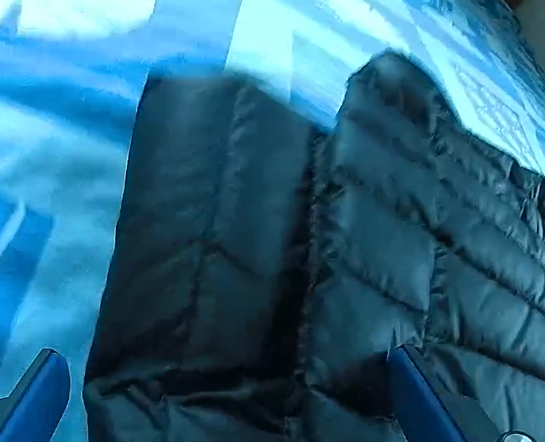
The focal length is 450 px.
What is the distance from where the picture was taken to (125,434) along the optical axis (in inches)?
3.79

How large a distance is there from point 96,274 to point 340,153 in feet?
0.305

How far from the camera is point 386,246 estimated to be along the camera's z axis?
0.463ft

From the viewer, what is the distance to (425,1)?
71.0cm

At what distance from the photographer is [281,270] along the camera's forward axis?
133mm

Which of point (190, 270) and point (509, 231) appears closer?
point (190, 270)

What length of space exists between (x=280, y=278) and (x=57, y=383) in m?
0.070

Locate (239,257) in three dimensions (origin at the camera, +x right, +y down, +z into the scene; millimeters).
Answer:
(-9, 10, 127)

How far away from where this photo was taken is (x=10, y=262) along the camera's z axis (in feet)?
0.398

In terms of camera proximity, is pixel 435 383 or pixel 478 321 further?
pixel 478 321

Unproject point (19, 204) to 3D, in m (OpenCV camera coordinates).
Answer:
(-0.085, -0.006, 0.132)

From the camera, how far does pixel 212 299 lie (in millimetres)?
117

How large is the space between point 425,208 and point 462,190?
0.037 metres

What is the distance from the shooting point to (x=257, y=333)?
0.389 feet

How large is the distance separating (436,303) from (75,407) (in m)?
0.119

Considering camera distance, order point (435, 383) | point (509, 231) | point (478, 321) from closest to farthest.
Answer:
1. point (435, 383)
2. point (478, 321)
3. point (509, 231)

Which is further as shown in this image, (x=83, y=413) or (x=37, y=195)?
(x=37, y=195)

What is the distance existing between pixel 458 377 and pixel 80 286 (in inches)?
4.95

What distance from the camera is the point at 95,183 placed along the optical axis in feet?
0.503

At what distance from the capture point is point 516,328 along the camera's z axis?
0.155m

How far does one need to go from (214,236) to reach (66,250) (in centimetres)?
5.1

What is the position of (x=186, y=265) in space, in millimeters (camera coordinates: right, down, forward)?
(-24, 12, 121)

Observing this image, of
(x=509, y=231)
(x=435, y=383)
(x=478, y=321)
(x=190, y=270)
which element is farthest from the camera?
(x=509, y=231)
